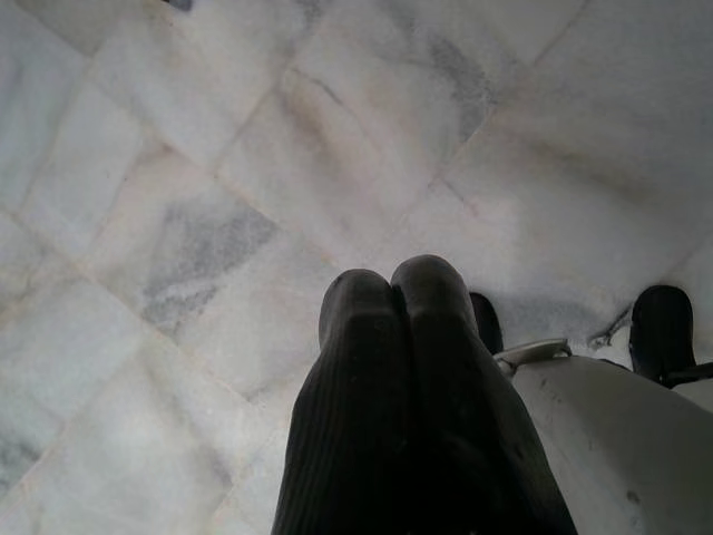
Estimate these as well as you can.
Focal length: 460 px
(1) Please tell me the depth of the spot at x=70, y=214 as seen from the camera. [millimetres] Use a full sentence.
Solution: The distance between the lens and the spot at x=70, y=214 is 723 millimetres.
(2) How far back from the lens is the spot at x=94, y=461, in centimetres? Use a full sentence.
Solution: The estimated depth of the spot at x=94, y=461 from the camera is 73.2 centimetres.
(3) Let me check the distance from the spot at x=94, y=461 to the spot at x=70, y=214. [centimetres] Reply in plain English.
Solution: Straight-line distance, the spot at x=94, y=461 to the spot at x=70, y=214: 40.5 centimetres.
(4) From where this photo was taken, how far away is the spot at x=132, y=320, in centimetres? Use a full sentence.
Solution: The spot at x=132, y=320 lies at roughly 71.2 centimetres from the camera.
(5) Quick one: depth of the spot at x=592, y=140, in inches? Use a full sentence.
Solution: From the lens, the spot at x=592, y=140 is about 23.5 inches away.
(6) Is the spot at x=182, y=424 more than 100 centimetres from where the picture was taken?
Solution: No.
